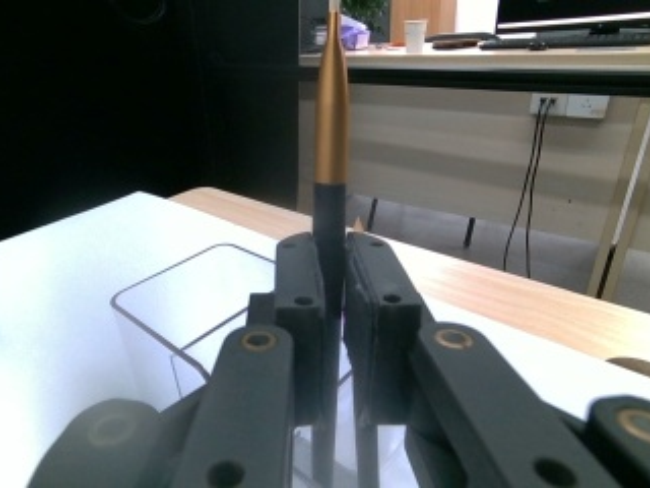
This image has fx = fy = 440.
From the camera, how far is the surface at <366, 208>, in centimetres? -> Roughly 207.1 cm.
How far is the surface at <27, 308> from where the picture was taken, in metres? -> It's 0.329 m away.
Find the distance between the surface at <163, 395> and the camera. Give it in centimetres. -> The surface at <163, 395> sits about 16.1 cm away.
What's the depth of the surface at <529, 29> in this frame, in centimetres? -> The depth is 151.4 cm.
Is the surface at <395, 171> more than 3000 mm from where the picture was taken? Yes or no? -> No.
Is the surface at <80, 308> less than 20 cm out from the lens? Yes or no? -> No.
